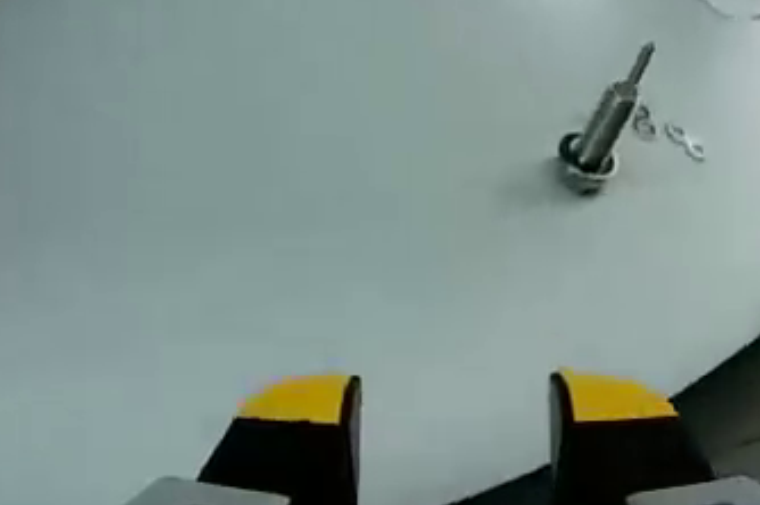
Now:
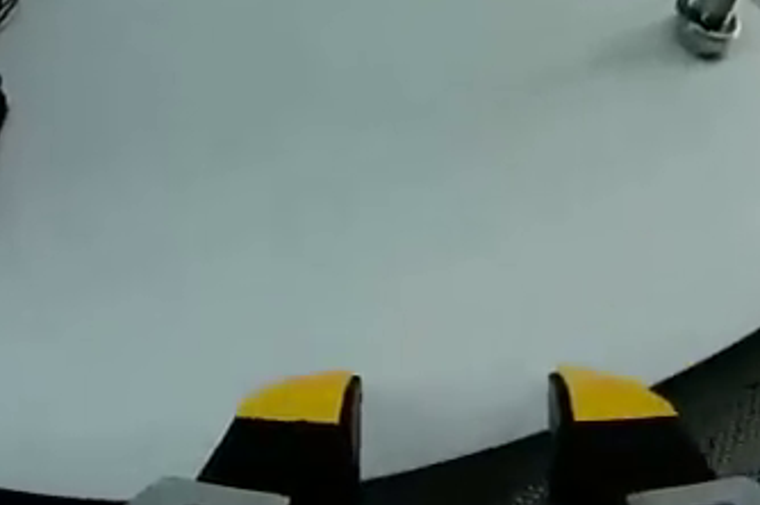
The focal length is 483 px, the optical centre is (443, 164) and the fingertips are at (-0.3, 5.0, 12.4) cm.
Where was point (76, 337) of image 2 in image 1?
[33, 402]
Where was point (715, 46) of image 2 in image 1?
[593, 185]
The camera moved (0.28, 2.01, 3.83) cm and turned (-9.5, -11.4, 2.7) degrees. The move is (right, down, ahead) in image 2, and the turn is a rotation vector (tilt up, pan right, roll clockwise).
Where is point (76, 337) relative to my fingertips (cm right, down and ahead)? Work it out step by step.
Same point in image 1: (33, 402)
Lens distortion: too large to triangulate
Depth by eye: about 14.2 cm
Right of the camera: about -14.7 cm
Down from the camera: about 6.9 cm
From the fingertips = (right, down, depth) - fingertips = (-14.7, 6.9, 14.2) - (-0.3, 5.0, 12.4) = (-14.4, 1.9, 1.8) cm
Between the fingers? no
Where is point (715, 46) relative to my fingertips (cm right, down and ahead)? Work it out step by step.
Same point in image 1: (593, 185)
Lens distortion: too large to triangulate
Depth by eye: about 20.3 cm
Right of the camera: about 13.3 cm
Down from the camera: about -5.8 cm
From the fingertips = (right, down, depth) - fingertips = (13.3, -5.8, 20.3) - (-0.3, 5.0, 12.4) = (13.6, -10.8, 7.9) cm
Between the fingers? no
